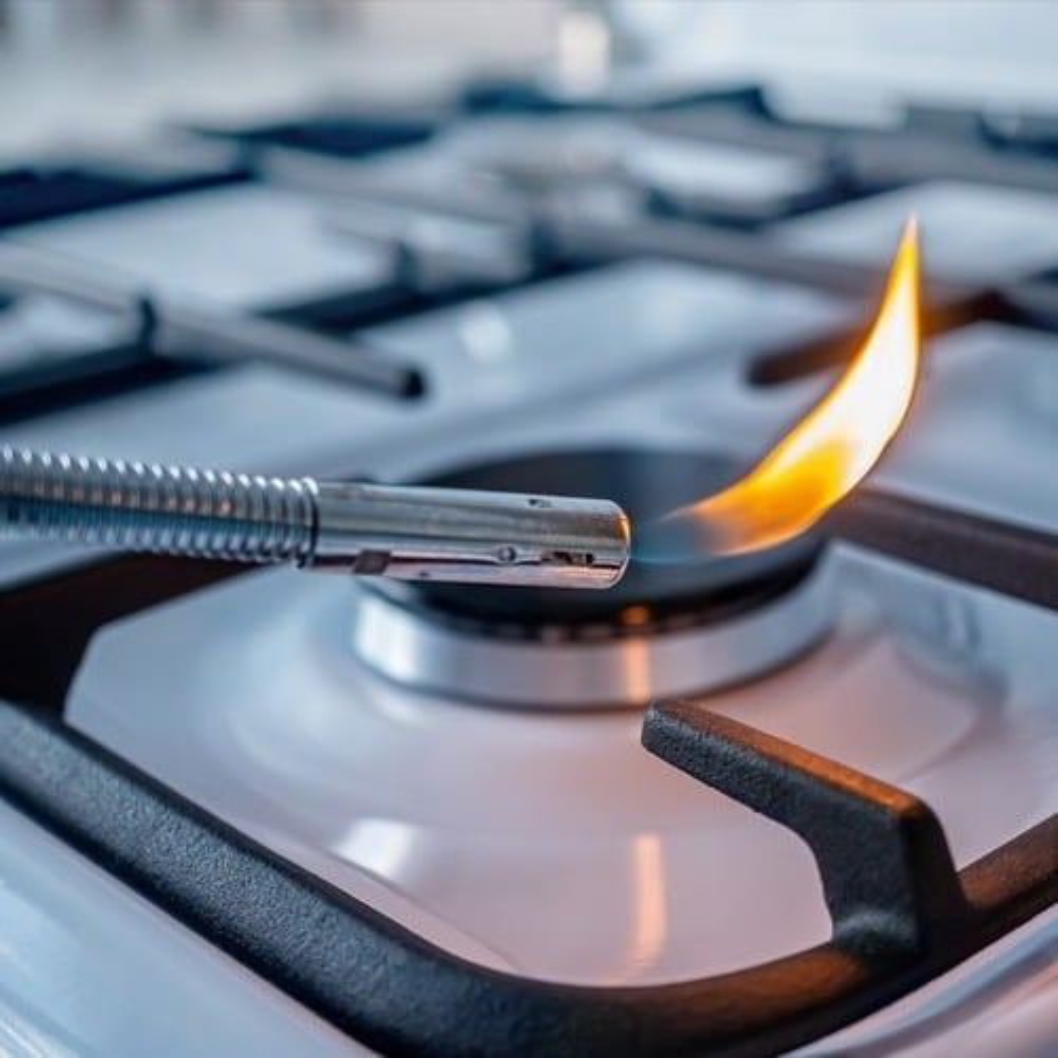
which is nearer, the burner ring at (606, 623) or the lighter nozzle at (470, 534)
Tell me briefly.
Answer:
Going with the lighter nozzle.
For a two-finger grasp, how wide is the lighter nozzle at (470, 534)? Round it. Tell me briefly.
Answer:
Around 1 cm, I'd say.
The burner ring at (606, 623) vs the lighter nozzle at (470, 534): which is larger in real life? Tell me briefly.
Answer:
In real life, the burner ring.
What's the as-the-crow-flies distance from the burner ring at (606, 623) to the lighter nozzle at (470, 534)? Round it. Tell me briefly.
Answer:
I get 6 cm.
